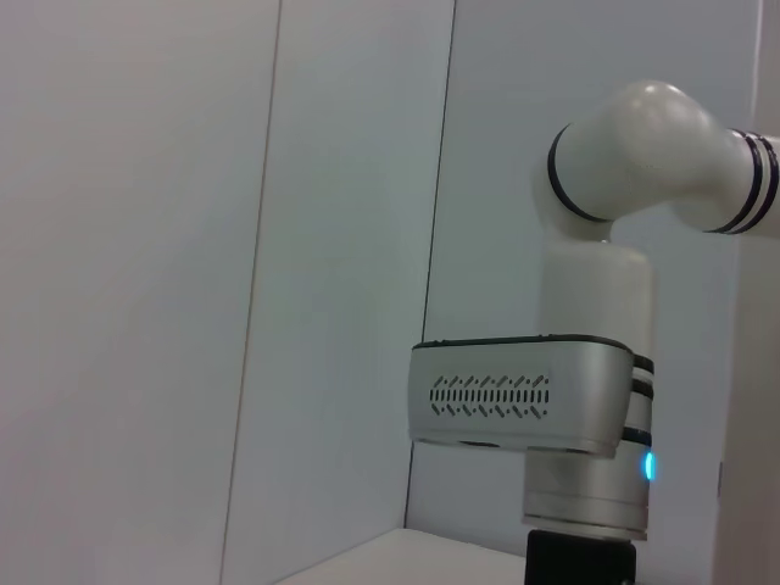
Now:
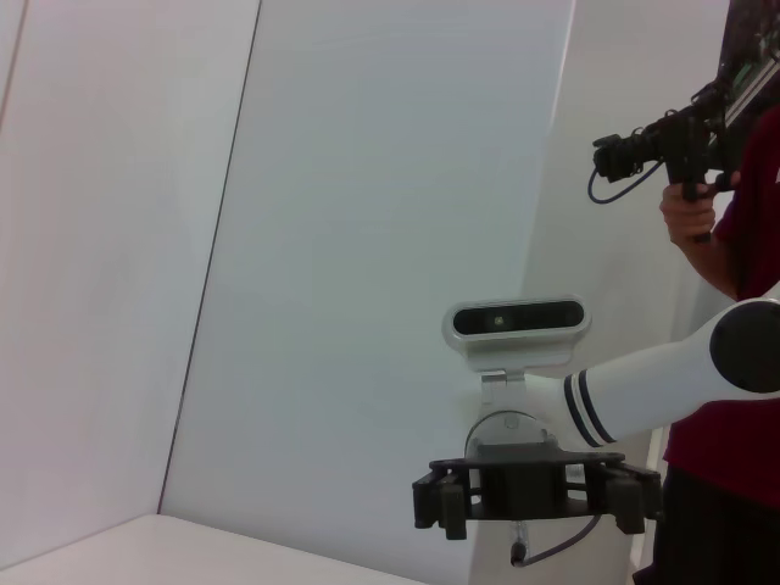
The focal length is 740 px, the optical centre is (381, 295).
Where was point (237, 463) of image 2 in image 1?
[470, 480]
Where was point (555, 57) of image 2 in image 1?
[748, 57]
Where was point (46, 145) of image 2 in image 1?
[293, 220]
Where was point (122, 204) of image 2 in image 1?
[352, 258]
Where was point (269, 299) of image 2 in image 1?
[483, 326]
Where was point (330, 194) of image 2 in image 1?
[531, 222]
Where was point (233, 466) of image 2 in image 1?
[467, 482]
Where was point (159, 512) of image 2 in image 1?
[405, 525]
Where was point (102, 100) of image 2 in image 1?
[330, 174]
